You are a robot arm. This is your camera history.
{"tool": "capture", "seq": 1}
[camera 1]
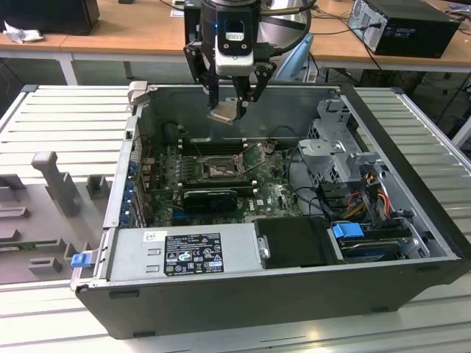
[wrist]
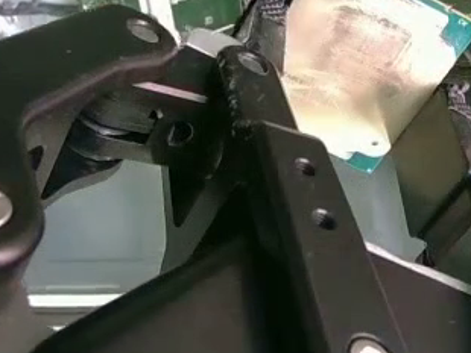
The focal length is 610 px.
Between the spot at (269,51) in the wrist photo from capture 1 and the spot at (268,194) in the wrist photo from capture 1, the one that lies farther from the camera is the spot at (269,51) in the wrist photo from capture 1.
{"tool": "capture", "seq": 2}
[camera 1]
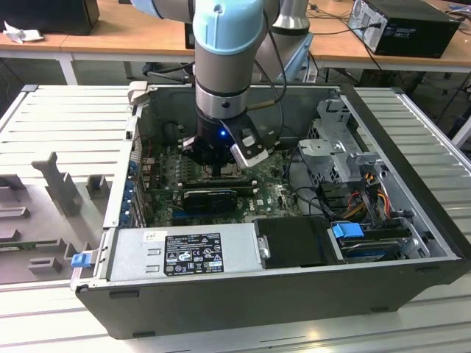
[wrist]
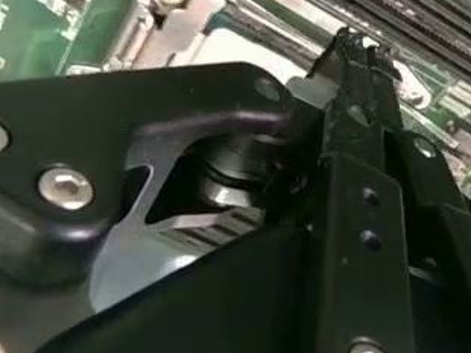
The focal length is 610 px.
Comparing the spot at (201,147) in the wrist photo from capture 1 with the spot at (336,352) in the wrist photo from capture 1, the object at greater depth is the spot at (201,147) in the wrist photo from capture 1.
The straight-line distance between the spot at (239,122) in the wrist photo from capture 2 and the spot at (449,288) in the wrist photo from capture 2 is 4.2 cm.
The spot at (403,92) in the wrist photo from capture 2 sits 18.3 cm from the camera.
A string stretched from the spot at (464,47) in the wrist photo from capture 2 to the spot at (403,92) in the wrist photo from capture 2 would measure 2.4 cm.
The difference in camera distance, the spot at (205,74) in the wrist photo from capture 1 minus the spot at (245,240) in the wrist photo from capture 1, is 3.3 cm.
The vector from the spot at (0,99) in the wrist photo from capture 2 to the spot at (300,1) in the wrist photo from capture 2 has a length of 10.7 cm.
